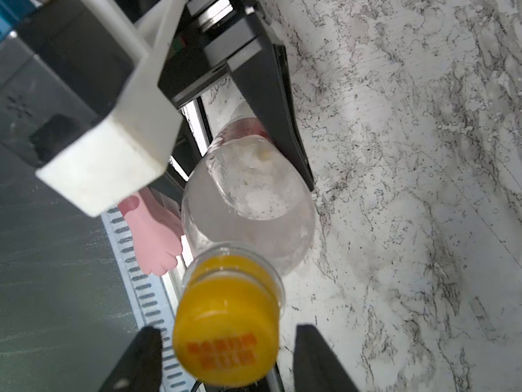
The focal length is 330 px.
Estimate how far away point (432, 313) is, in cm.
37.1
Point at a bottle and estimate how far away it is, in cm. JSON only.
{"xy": [249, 213], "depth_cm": 14.1}
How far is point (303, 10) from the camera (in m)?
0.314
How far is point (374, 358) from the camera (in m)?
0.377
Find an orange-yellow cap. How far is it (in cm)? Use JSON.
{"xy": [226, 313], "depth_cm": 7.7}
